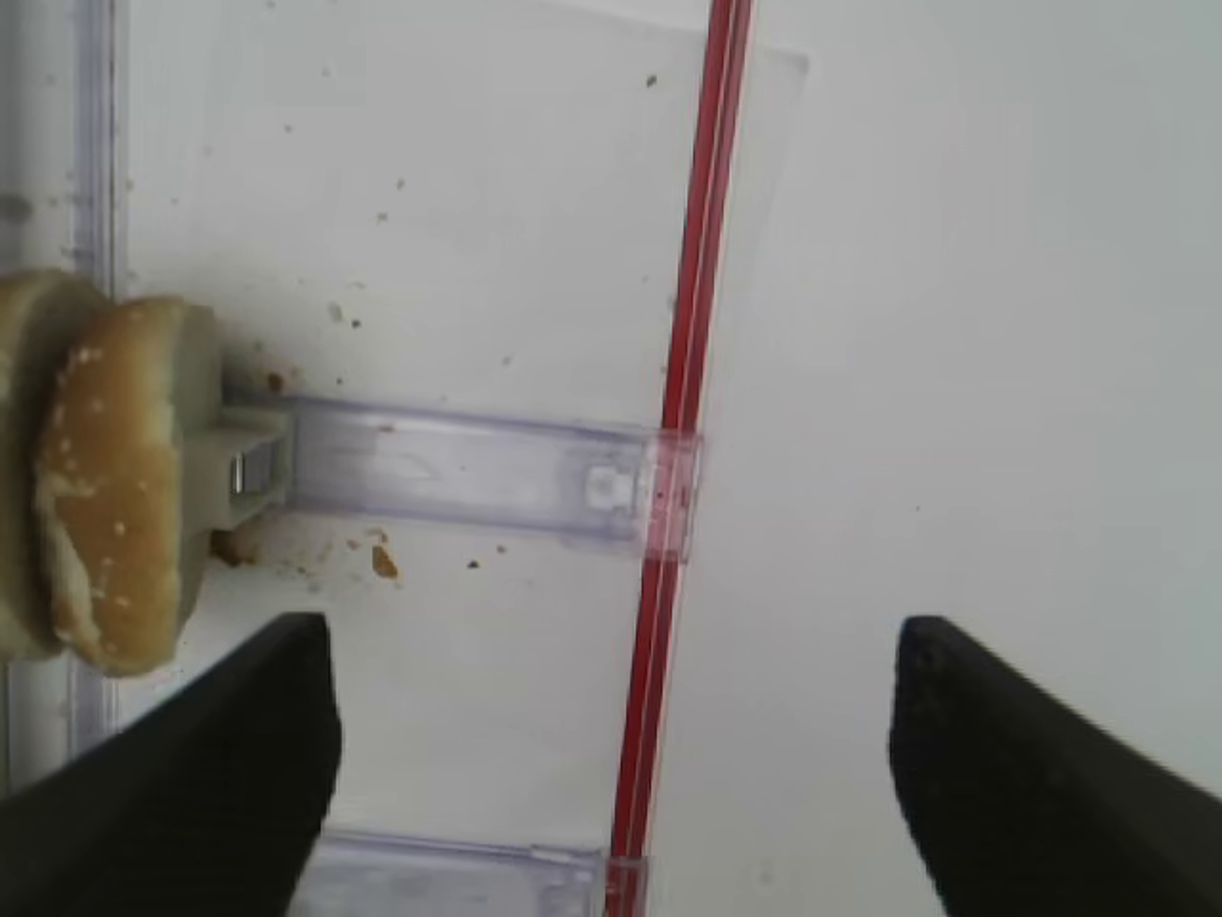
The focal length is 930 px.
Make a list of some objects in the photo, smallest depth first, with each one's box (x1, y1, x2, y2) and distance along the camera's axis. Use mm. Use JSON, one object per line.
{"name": "bread slice", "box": [36, 298, 221, 674], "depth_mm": 186}
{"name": "bread slice", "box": [0, 271, 107, 659], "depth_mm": 193}

